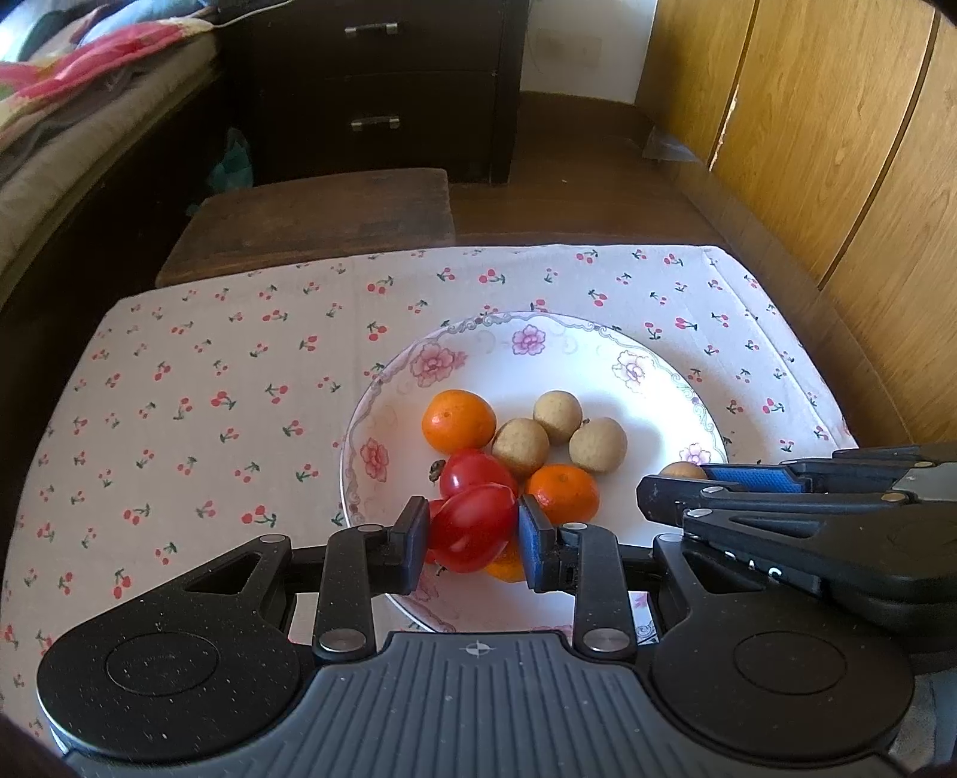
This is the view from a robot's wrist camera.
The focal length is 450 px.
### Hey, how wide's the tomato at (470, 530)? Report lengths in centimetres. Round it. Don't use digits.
Three centimetres

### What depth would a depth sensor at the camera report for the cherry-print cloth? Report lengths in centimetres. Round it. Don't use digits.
Twenty-three centimetres

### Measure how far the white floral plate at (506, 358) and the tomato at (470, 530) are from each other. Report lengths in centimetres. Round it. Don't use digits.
Fourteen centimetres

